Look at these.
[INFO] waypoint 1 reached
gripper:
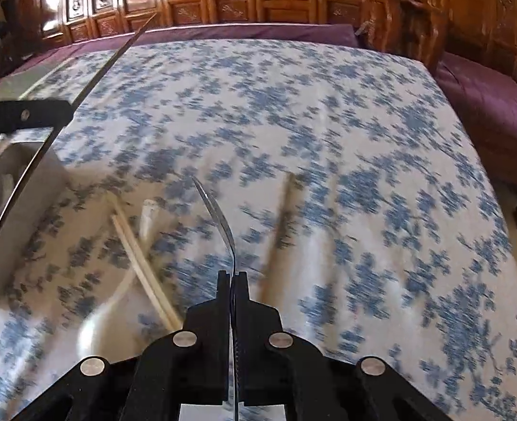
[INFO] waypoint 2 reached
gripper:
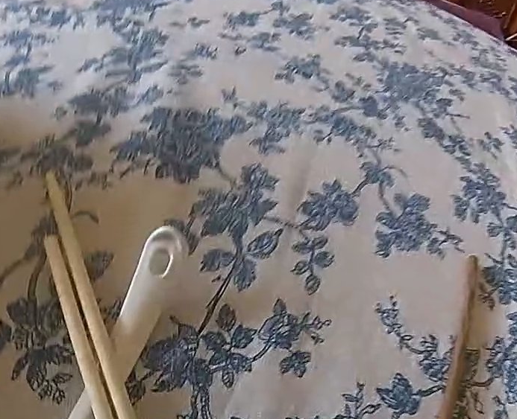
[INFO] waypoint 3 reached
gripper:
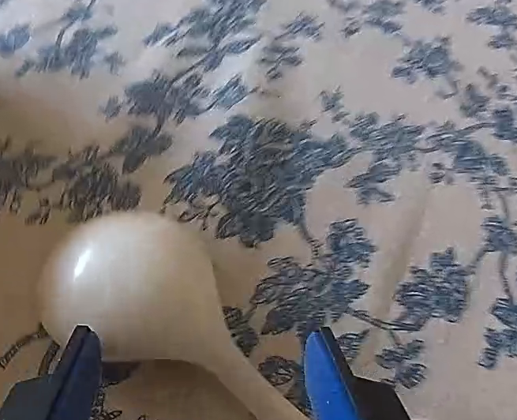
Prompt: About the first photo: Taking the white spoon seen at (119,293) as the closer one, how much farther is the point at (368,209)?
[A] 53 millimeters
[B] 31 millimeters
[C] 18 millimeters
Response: [A] 53 millimeters

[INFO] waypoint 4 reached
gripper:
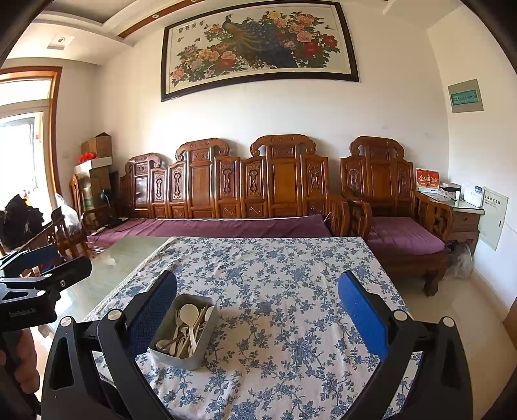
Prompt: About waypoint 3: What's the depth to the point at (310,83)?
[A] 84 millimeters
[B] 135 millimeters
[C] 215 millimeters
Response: [C] 215 millimeters

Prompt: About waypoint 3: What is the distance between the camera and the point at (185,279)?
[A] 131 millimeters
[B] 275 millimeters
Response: [A] 131 millimeters

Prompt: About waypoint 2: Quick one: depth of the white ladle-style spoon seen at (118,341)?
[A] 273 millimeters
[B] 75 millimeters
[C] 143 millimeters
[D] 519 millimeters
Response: [C] 143 millimeters

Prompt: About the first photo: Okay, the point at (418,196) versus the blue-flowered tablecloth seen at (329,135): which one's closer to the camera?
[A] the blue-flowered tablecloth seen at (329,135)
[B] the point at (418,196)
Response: [B] the point at (418,196)

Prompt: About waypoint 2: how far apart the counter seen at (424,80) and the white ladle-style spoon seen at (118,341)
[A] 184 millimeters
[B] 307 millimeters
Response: [B] 307 millimeters

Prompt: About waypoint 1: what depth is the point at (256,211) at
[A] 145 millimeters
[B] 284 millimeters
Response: [B] 284 millimeters

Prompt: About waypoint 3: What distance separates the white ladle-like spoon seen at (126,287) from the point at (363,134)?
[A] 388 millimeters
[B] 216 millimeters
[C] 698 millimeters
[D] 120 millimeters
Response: [D] 120 millimeters

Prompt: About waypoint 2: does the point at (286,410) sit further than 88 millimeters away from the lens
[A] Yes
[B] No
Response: [A] Yes

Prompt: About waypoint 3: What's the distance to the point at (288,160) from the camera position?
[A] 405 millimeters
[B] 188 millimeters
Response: [B] 188 millimeters

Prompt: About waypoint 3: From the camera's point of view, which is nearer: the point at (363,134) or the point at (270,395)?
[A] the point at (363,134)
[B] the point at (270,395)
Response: [B] the point at (270,395)

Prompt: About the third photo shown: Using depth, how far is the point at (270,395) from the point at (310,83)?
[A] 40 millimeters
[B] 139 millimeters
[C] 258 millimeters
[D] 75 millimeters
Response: [B] 139 millimeters

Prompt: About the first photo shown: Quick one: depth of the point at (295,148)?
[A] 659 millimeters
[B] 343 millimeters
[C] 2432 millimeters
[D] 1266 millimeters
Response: [B] 343 millimeters

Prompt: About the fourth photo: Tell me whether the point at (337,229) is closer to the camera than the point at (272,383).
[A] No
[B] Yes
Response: [A] No

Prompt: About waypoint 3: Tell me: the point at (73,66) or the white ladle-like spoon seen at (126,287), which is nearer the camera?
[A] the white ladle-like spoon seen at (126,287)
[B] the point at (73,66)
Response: [A] the white ladle-like spoon seen at (126,287)

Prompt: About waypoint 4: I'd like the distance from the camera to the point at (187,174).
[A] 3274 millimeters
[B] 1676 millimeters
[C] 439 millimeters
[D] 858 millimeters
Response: [B] 1676 millimeters

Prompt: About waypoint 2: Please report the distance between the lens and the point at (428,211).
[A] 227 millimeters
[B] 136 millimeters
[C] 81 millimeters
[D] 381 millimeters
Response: [A] 227 millimeters

